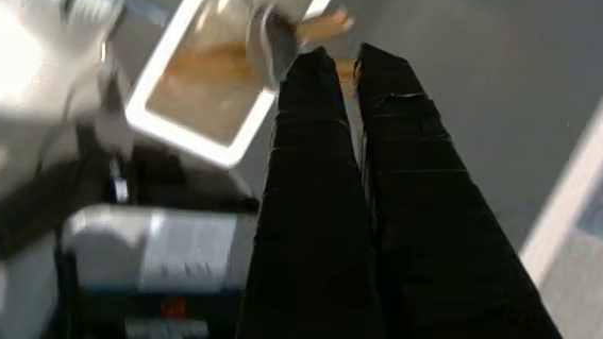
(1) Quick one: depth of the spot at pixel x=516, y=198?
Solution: I'd estimate 276 millimetres.
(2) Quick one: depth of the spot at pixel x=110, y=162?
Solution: I'd estimate 861 millimetres.
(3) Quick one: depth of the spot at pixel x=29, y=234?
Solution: I'd estimate 791 millimetres.
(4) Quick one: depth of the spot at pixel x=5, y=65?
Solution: I'd estimate 884 millimetres.
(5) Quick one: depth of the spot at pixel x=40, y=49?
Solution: I'd estimate 890 millimetres.
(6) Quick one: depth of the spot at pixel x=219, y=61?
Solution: I'd estimate 437 millimetres.
